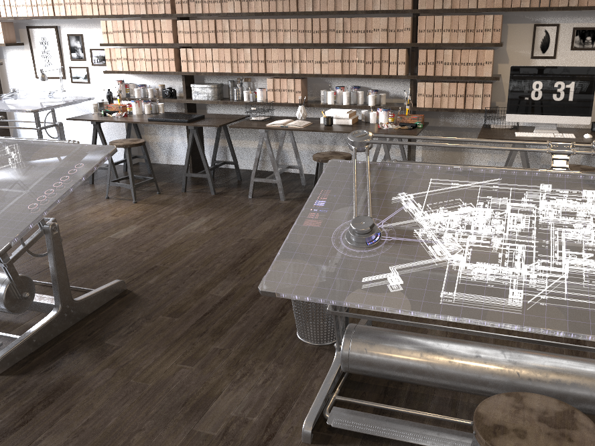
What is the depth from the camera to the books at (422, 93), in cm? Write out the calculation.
Edge pixels: (422, 82), (420, 107)
Physical size parallel to the image plane: about 23.4 cm
Apparent size = sqrt((422 - 420)^2 + (107 - 82)^2) = 25 px
Focal length: about 590 px
Distance = focal length * physical size / apparent size = 590 * 23.4 / 25 = 552.2 cm
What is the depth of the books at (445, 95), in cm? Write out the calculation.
Edge pixels: (445, 82), (444, 108)
Physical size parallel to the image plane: about 23.4 cm
Apparent size = sqrt((445 - 444)^2 + (108 - 82)^2) = 26 px
Distance = focal length * physical size / apparent size = 590 * 23.4 / 26 = 531.0 cm
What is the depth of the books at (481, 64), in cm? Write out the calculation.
Edge pixels: (481, 49), (480, 76)
Physical size parallel to the image plane: about 23.5 cm
Apparent size = sqrt((481 - 480)^2 + (76 - 49)^2) = 27 px
Distance = focal length * physical size / apparent size = 590 * 23.5 / 27 = 513.5 cm
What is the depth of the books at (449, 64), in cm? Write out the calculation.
Edge pixels: (449, 49), (447, 76)
Physical size parallel to the image plane: about 23.5 cm
Apparent size = sqrt((449 - 447)^2 + (76 - 49)^2) = 27 px
Distance = focal length * physical size / apparent size = 590 * 23.5 / 27 = 513.5 cm
